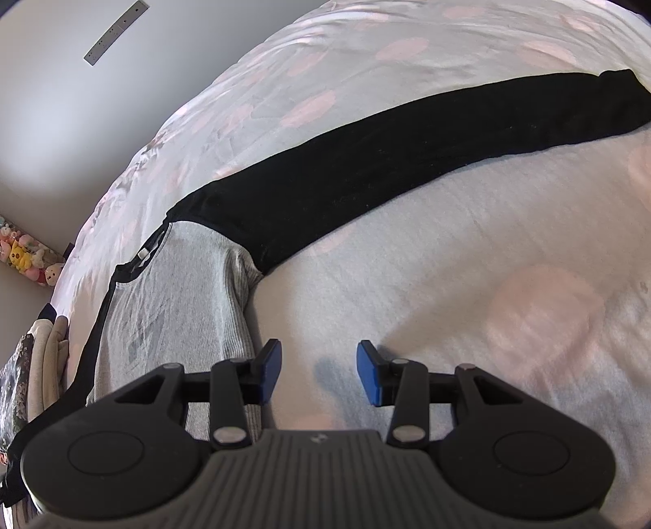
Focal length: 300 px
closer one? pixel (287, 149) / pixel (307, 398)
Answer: Pixel (307, 398).
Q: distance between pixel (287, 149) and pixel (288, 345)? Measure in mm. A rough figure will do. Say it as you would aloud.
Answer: Two hundred thirteen millimetres.
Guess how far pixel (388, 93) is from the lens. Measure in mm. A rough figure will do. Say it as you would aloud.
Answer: Two hundred sixty-eight millimetres.
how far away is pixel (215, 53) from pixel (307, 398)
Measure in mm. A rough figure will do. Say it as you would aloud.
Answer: One thousand seven hundred sixty-six millimetres.
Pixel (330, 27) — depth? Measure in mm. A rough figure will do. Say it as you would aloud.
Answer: Four hundred eighty-three millimetres.
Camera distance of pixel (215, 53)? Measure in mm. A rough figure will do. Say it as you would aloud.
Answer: One thousand two hundred sixty-one millimetres.
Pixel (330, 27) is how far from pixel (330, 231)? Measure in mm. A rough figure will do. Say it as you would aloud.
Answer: Five hundred forty-seven millimetres.
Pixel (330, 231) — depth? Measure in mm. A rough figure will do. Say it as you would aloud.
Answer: Two hundred twenty-seven millimetres.
